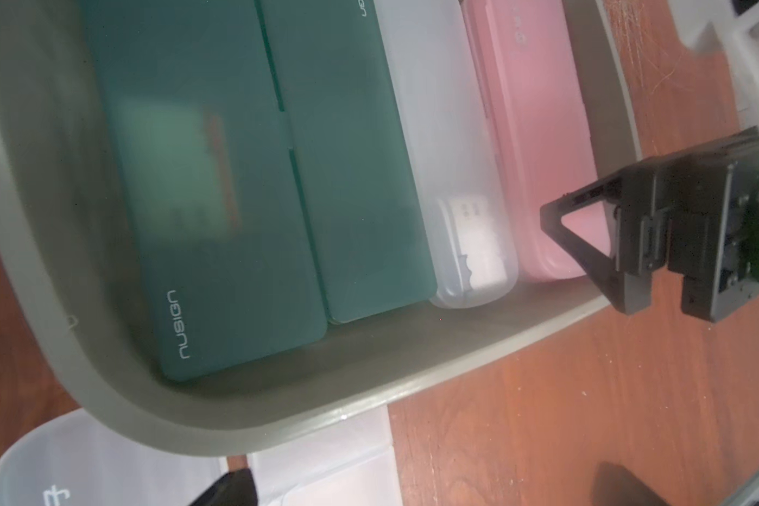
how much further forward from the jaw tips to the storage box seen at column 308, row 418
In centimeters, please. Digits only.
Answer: 4.2
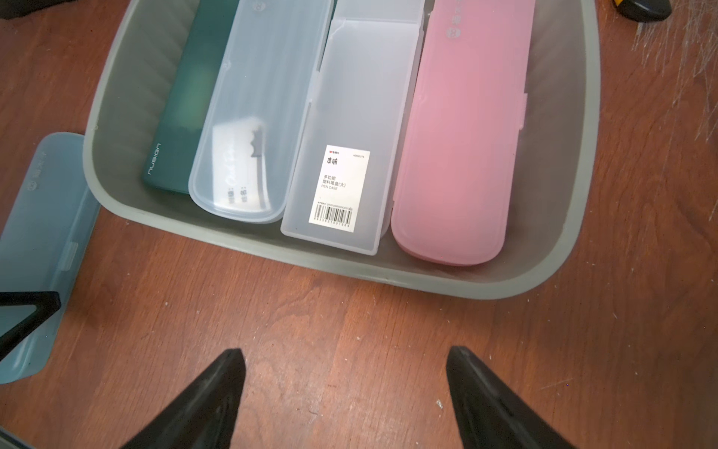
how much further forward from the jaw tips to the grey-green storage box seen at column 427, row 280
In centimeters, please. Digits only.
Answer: 5.8
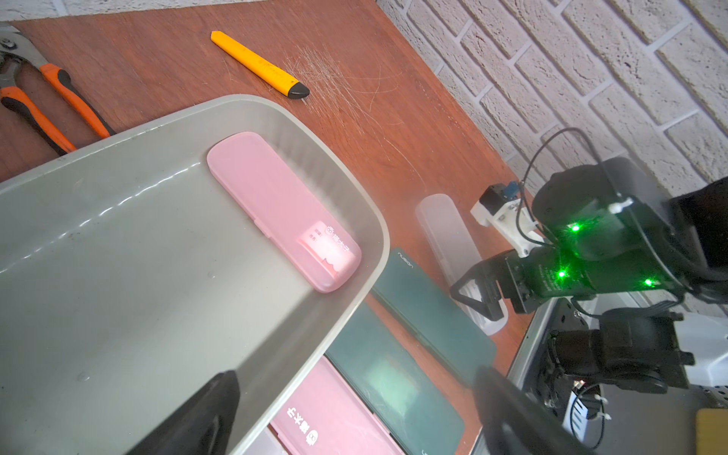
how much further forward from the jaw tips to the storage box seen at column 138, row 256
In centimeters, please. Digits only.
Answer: 15.1
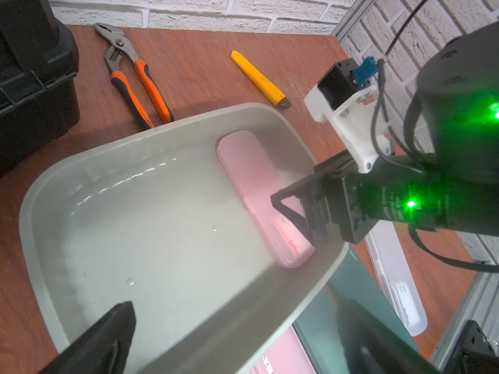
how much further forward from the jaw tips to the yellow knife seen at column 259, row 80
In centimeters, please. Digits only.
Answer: 42.2
